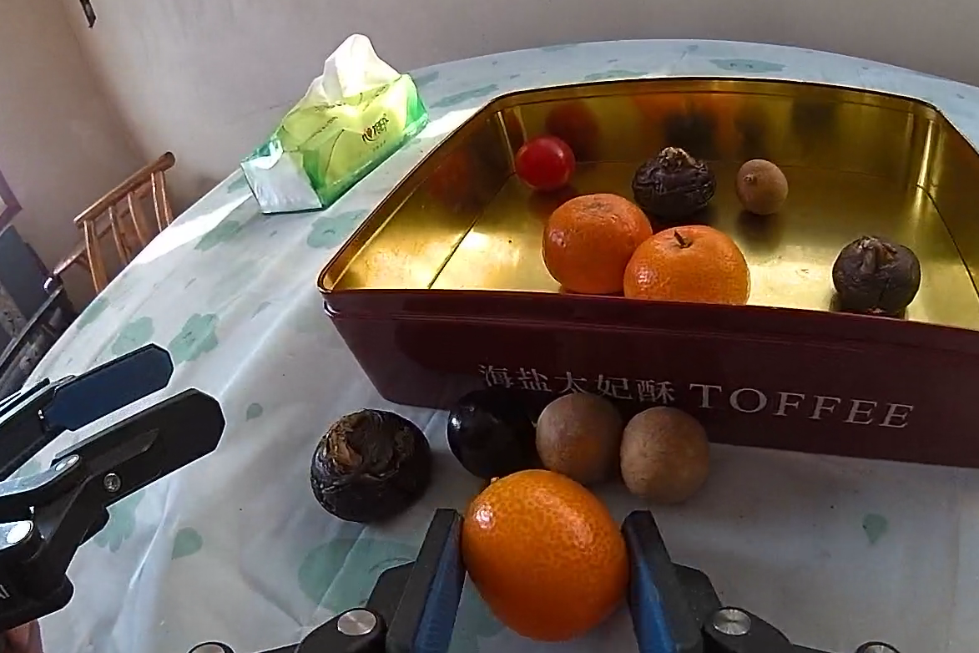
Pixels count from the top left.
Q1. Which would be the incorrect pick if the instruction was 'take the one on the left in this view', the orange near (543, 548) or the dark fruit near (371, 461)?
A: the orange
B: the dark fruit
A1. A: the orange

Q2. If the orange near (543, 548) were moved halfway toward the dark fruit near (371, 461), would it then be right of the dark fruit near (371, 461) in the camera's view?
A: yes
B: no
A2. A: yes

